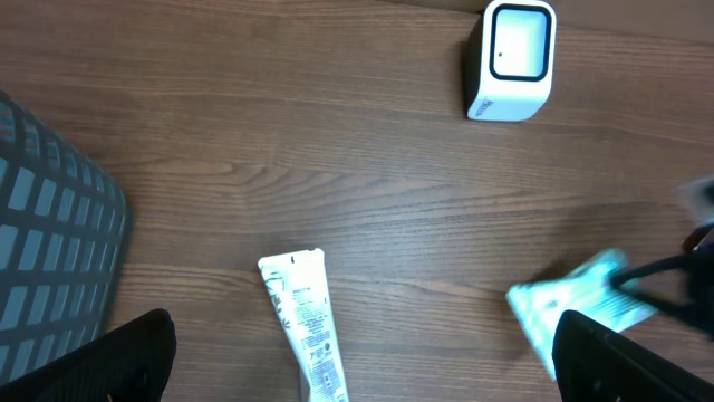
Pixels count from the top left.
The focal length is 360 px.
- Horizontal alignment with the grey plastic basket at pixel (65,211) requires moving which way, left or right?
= left
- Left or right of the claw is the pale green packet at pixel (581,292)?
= right
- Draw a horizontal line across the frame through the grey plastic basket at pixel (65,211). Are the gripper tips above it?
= no
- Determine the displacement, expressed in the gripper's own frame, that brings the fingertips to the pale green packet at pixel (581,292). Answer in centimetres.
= right by 22.4; down by 16.8; forward by 21.5
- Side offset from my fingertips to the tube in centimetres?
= left by 7.1
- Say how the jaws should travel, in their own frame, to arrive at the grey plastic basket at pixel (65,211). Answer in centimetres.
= left by 21.8; down by 5.1; forward by 16.5
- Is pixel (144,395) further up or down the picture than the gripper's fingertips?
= down
